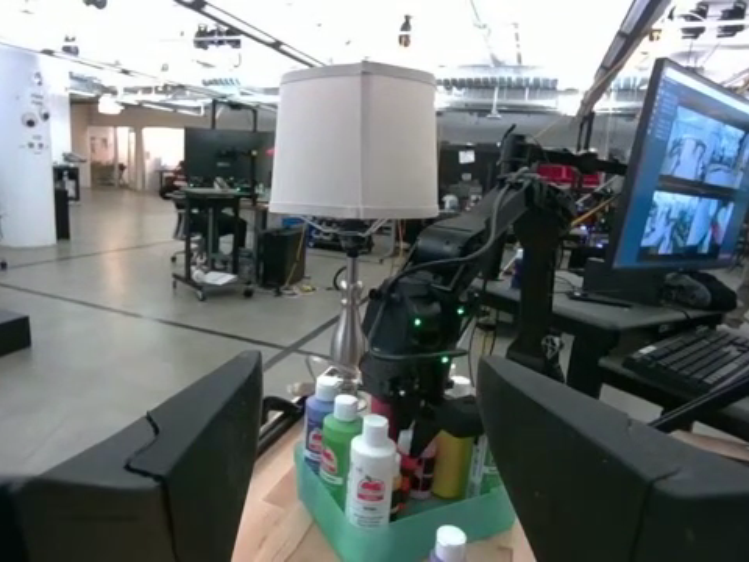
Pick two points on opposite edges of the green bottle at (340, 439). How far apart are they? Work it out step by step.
True size ≈ 11.7 cm
Edge pixels: (335, 499), (345, 395)
Size in the image = √((345 − 335)² + (499 − 395)²) = 104 px
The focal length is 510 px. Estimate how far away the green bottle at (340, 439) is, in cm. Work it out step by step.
Depth = focal length × true size ÷ size in the image = 510 × 11.7 ÷ 104 = 57.4 cm
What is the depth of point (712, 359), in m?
0.904
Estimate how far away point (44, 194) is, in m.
4.365
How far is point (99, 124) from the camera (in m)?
5.526
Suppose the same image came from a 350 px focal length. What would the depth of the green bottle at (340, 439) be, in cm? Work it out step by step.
Depth = focal length × true size ÷ size in the image = 350 × 11.7 ÷ 104 = 39.4 cm
